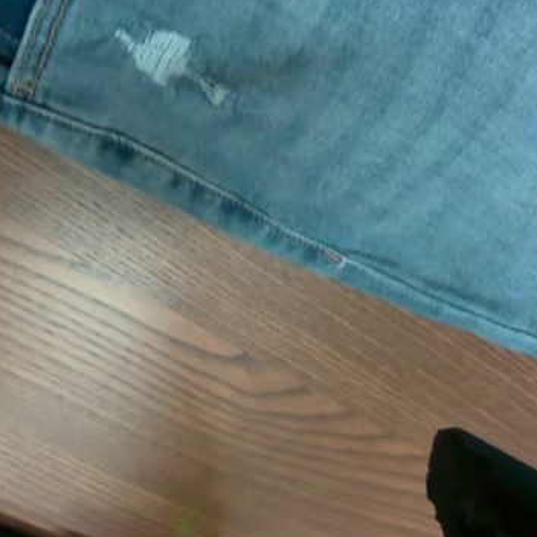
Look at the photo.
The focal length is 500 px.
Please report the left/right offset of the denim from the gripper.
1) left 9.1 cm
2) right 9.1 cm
2
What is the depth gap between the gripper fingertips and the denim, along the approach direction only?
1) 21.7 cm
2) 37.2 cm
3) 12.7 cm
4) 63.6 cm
3
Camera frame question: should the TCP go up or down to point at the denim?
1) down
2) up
2
